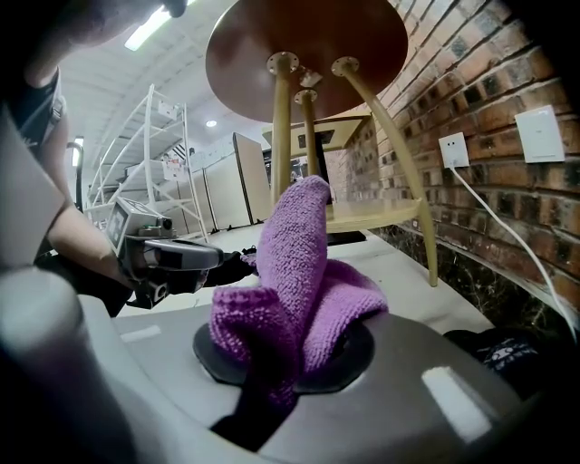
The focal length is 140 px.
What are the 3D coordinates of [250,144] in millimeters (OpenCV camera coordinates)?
(-853, -1903, 2646)

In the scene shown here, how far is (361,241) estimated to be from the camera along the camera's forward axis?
2.578ft

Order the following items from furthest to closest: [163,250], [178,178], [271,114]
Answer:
[178,178], [271,114], [163,250]

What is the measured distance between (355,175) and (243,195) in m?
2.13

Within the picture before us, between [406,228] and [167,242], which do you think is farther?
[406,228]

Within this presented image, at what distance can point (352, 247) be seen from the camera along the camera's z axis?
0.72 meters

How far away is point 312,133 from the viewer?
1.390 feet

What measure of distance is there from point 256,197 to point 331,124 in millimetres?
2343

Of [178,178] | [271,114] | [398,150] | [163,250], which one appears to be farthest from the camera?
[178,178]

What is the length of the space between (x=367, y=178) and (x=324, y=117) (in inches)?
20.13

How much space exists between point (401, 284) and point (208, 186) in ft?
11.03

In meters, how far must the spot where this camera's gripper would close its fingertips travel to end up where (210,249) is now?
0.11

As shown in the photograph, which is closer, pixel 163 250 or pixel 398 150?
pixel 163 250

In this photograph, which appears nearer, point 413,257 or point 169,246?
point 169,246

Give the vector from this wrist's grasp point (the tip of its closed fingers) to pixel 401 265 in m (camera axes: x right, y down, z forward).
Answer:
(0.464, 0.085, 0.351)

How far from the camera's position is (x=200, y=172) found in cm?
264.5

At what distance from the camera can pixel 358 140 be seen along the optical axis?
790mm

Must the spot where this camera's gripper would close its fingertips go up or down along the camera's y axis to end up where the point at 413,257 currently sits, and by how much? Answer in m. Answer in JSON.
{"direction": "down", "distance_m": 0.060}

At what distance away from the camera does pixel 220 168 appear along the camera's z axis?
8.334ft

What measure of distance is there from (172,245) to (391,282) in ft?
1.90

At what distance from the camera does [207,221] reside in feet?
9.32

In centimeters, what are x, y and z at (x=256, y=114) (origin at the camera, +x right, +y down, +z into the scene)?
(-13.2, -46.1, 43.6)

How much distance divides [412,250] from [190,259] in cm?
72.0

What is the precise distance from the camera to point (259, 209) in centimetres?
282.8

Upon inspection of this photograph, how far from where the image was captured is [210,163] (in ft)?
8.38

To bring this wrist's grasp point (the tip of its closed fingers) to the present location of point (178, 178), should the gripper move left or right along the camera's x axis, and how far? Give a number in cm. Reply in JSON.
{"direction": "left", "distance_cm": 133.9}

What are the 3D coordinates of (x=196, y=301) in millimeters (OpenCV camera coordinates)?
(-383, 287, 462)
